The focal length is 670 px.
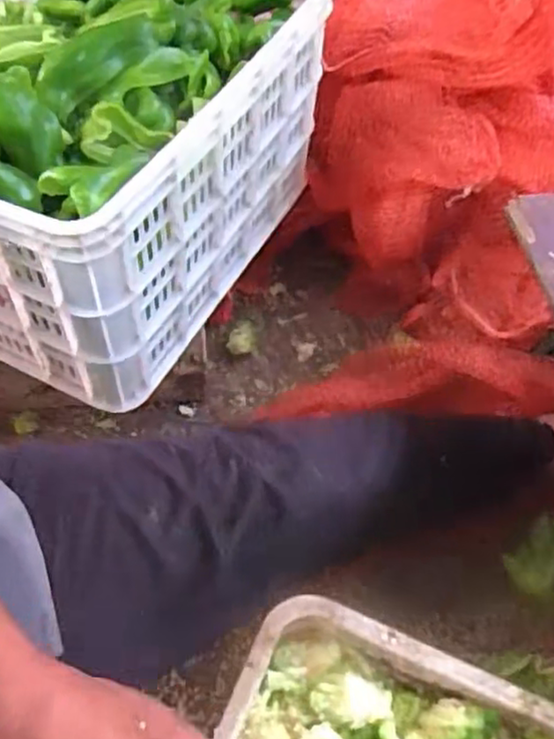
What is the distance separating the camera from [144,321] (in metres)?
0.713

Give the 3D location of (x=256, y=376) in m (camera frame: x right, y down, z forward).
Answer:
(-0.040, 0.013, 1.005)

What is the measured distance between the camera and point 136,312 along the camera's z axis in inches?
26.70

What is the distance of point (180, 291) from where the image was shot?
76.1cm

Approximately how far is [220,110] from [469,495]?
0.529m

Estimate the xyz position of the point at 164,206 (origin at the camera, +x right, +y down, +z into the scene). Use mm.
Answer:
(-114, -155, 637)

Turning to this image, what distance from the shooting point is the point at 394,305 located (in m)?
1.064

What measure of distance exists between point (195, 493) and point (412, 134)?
1.959ft

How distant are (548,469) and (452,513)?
12.0 cm

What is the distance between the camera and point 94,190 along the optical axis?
0.559 metres

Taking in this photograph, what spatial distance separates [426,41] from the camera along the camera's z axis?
2.915 ft

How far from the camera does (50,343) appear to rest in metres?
0.705

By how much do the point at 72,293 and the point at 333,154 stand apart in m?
0.520

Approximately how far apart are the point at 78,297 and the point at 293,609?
0.343 m

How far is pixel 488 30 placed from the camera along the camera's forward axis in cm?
88.2

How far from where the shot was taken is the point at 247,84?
2.236 feet

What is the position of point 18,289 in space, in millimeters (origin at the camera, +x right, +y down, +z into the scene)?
(-268, -81, 647)
